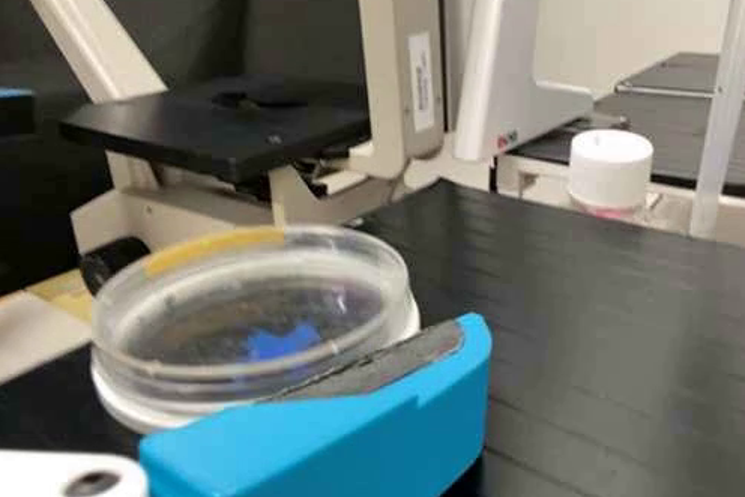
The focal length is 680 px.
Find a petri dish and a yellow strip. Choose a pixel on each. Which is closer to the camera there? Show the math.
Petri dish: pixel (221, 320), depth ≈ 21.0 cm
Yellow strip: pixel (211, 245), depth ≈ 23.9 cm
Depths: 21.0 < 23.9
Answer: petri dish
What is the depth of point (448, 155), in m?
0.410
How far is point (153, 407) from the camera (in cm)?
17.3
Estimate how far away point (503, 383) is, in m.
0.201
